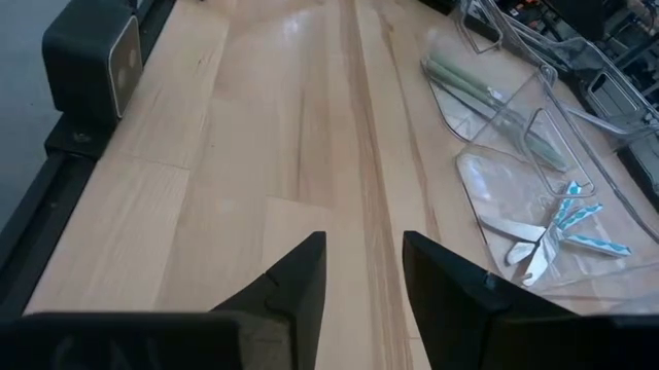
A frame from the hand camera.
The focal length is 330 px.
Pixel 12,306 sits 128 mm from the camera.
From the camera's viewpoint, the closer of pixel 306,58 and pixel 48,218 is pixel 48,218.
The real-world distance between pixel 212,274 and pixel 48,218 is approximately 77 mm.
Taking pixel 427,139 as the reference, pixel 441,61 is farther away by 119 mm.
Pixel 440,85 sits 405 mm from the camera.
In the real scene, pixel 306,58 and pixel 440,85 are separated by 182 mm, point to point.
